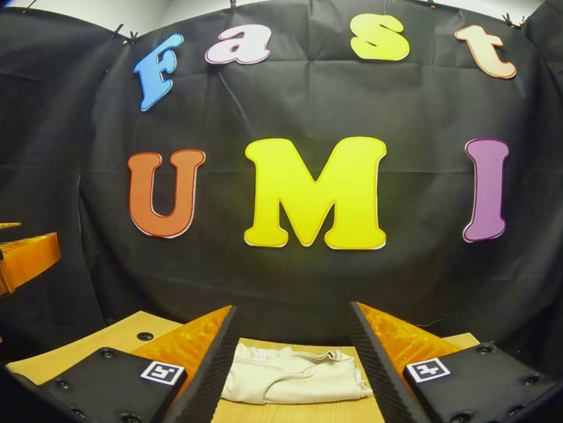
closer one? the surface at x=485, y=91 / the surface at x=218, y=62
=> surface at x=485, y=91
please estimate depth for the surface at x=290, y=111
Use metres. Round it. Just the number.
=> 0.61
Estimate the camera's range to the surface at x=363, y=80. Use metres. Round it. Just the number.
=> 0.57
How far does the surface at x=420, y=116 lie from the point of view of this shot? Use metres. Round it. Just the number.
=> 0.53
